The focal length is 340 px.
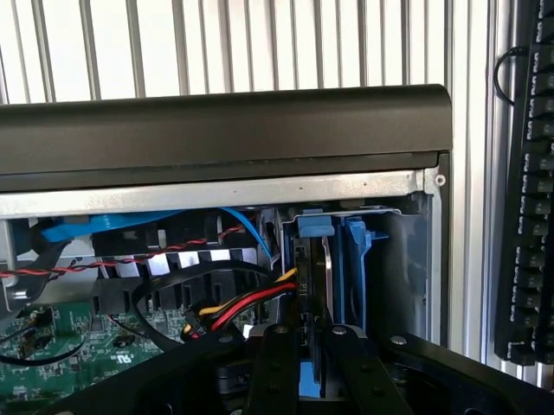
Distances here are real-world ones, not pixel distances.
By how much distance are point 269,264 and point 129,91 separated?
209 mm

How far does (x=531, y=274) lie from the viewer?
300 mm

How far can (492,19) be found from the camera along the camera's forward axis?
0.304 metres

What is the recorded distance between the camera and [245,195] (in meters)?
0.146

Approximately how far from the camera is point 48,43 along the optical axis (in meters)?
0.295

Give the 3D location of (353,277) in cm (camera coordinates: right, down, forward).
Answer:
(4.6, 3.9, 20.3)

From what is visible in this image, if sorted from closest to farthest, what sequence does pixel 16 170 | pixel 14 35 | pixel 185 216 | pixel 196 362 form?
pixel 196 362 → pixel 16 170 → pixel 185 216 → pixel 14 35

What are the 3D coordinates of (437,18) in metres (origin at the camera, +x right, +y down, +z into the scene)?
(0.145, -0.175, 0.305)

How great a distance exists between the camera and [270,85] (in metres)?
0.308

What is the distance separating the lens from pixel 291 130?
0.464 ft

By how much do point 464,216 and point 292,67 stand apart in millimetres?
218

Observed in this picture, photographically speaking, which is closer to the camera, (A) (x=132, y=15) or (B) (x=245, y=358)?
(B) (x=245, y=358)

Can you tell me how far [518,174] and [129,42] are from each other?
36.8cm

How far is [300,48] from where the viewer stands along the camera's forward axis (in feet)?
1.001

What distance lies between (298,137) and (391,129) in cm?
4.0

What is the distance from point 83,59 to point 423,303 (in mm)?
330

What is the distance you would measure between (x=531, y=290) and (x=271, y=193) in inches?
11.59

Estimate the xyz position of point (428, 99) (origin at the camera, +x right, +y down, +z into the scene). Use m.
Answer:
(0.065, -0.048, 0.145)

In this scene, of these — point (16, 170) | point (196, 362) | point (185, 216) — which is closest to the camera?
point (196, 362)

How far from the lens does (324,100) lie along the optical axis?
143mm

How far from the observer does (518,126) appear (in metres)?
0.306

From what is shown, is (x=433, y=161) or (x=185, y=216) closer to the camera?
(x=433, y=161)

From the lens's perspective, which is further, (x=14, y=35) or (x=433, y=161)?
(x=14, y=35)
